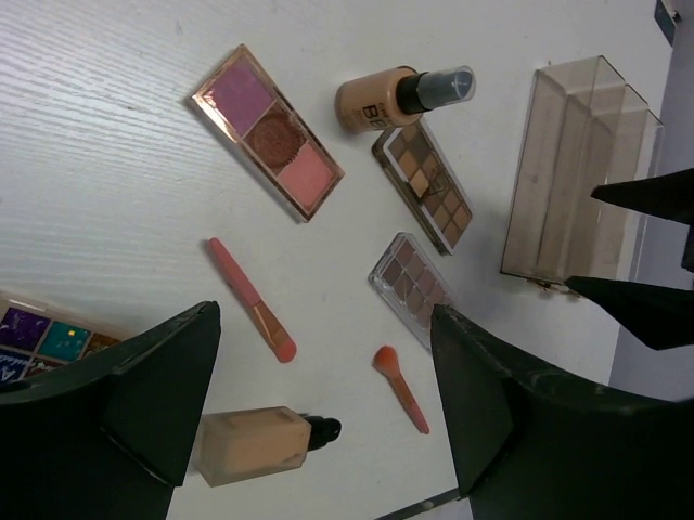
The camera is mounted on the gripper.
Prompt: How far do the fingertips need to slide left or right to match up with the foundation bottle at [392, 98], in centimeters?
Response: right 3.6

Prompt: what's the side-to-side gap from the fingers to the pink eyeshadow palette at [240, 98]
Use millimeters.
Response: left 53

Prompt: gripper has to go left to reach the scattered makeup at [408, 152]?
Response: No.

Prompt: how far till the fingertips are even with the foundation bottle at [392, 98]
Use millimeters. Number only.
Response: 161

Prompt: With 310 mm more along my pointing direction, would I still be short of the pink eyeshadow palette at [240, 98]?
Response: No.

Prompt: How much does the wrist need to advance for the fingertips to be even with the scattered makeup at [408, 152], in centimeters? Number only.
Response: 20.4

